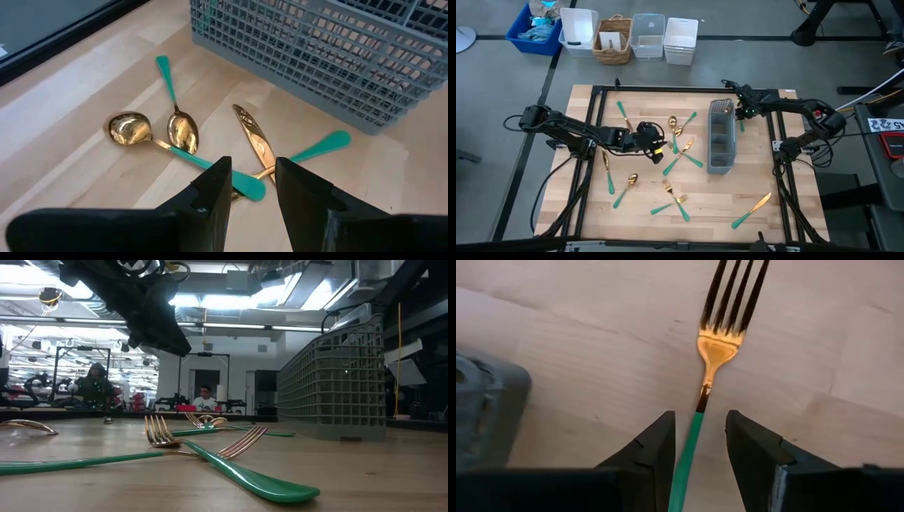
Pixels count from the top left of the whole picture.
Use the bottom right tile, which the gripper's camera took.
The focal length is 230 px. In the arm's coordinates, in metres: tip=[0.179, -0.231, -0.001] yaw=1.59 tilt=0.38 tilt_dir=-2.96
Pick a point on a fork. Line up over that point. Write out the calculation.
Fork: at (718, 349)
Spot straight below the gripper: (701, 422)
Offset right in the image ≈ 0.009 m
Offset up in the image ≈ 0.036 m
Image right, in the arm's axes = (cos(yaw), sin(yaw)) = (cos(1.59), sin(1.59)) = (-0.019, 1.000)
Image up, in the arm's axes = (-sin(yaw), cos(yaw)) = (-1.000, -0.019)
Move = offset right · image right + offset up · image up = 0.009 · (-0.019, 1.000) + 0.036 · (-1.000, -0.019) = (-0.036, 0.008) m
New position = tip + move = (0.179, -0.231) + (-0.036, 0.008) = (0.143, -0.223) m
Length of the move = √((-0.036)² + 0.008²) = 0.037 m
Already lined up (within 0.02 m)? 0.037 ≥ 0.02, so no
